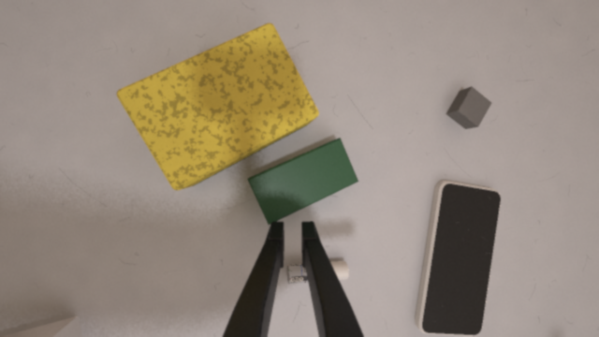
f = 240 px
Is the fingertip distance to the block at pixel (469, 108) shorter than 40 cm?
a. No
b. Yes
b.
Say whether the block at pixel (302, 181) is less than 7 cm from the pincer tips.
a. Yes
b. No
a.
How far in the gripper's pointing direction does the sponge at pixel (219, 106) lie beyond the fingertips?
1.0 cm
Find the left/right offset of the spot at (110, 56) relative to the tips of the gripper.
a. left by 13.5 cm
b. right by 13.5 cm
a.
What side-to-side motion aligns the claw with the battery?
Right by 0.6 cm
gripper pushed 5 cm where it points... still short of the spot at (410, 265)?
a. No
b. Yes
a.
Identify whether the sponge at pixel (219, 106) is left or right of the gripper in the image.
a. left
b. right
a.
